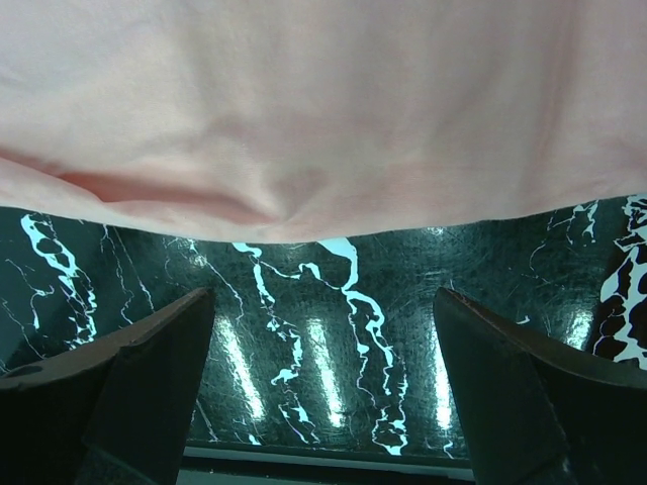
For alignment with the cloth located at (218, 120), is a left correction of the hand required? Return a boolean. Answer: True
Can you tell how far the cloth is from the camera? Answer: 170mm.
